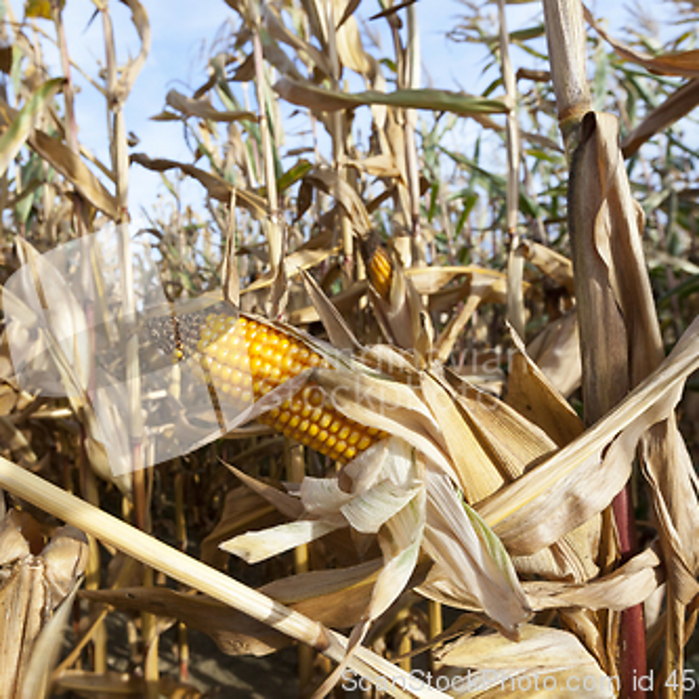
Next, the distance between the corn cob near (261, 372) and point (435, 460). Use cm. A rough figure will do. Roughly 12 cm.
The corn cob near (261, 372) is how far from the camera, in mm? I'd say 464 mm.
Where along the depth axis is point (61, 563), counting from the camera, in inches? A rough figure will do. It's roughly 16 in from the lens.
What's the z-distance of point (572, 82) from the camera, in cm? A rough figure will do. Looks like 47 cm.
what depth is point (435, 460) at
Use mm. Close to 450 mm.
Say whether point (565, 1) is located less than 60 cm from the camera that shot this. Yes
